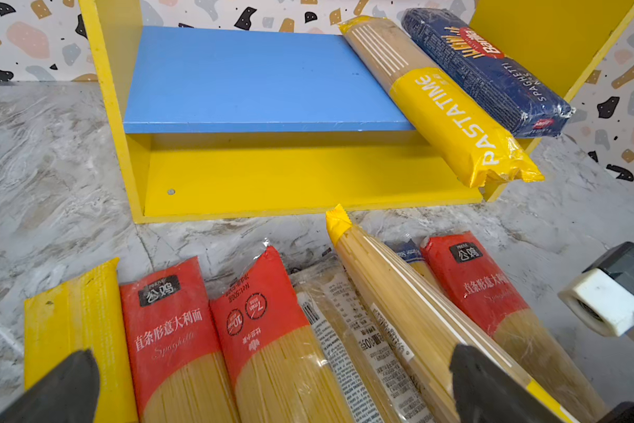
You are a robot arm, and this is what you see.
Input: How far does the camera sit from the red pack at pixel (165, 304) in meters?
Output: Around 0.337 meters.
Input: How much is the width of the yellow pack at pixel (481, 150) in meters?
Output: Around 0.060 meters.
Input: what is distance of the yellow pack at pixel (481, 150) to the camera
(in meters)
Output: Around 0.322 meters.
